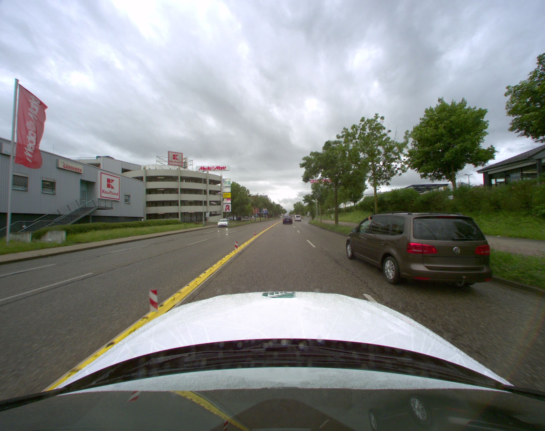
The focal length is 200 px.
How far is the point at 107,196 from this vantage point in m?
31.3

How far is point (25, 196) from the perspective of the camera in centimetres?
2105

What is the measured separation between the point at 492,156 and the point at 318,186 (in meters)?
18.6

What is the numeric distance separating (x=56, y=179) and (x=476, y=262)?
36.3 meters

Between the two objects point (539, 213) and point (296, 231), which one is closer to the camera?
point (539, 213)

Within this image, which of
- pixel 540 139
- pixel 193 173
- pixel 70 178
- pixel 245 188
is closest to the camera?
pixel 540 139

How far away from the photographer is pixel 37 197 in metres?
22.2

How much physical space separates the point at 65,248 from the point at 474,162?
114ft

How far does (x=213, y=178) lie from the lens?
56254mm

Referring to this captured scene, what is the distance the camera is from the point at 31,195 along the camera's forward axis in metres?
21.6

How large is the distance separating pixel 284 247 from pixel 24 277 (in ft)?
29.0

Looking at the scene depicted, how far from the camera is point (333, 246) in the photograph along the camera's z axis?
32.6ft

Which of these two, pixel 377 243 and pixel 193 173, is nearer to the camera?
pixel 377 243

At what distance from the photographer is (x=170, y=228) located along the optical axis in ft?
89.5

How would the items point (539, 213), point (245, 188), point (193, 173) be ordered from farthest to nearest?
point (245, 188)
point (193, 173)
point (539, 213)

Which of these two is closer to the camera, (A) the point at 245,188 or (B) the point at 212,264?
(B) the point at 212,264

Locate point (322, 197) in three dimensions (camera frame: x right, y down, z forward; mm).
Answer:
(7072, -2542, 31166)

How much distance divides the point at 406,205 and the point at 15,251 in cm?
3260

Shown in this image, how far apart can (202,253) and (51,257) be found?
27.5ft

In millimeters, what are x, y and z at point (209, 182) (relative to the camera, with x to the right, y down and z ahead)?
(-21864, -10192, 66935)

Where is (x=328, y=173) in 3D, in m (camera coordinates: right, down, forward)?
(4.82, -3.69, 18.70)

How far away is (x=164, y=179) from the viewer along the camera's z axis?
5142 centimetres

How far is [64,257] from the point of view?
32.0 feet
